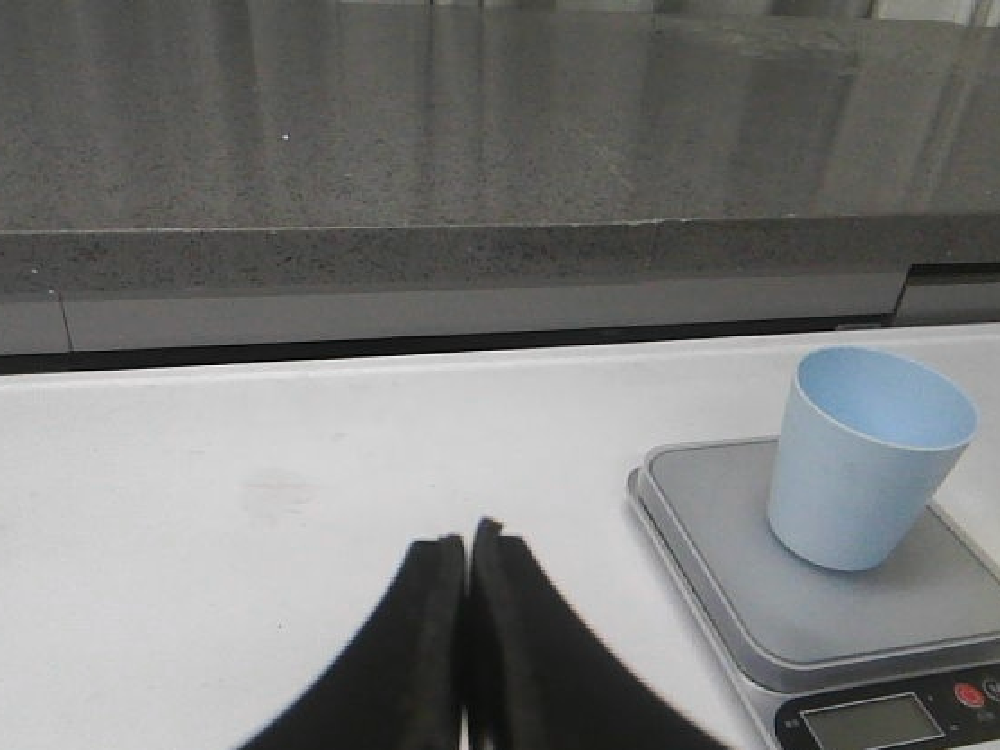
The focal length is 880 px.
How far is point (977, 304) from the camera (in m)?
0.693
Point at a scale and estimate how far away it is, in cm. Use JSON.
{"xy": [885, 682], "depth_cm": 38.0}
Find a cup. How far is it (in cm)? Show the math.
Pixel: (862, 493)
Edges: (830, 566), (900, 356)
Size in the image = sqrt((900 - 830)^2 + (566 - 356)^2) = 221 px
True size: about 10.0 cm
Distance from the camera = focal length * true size / size in the image = 880 * 10.0 / 221 = 39.8 cm
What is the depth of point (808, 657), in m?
0.369
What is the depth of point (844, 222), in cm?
60.4
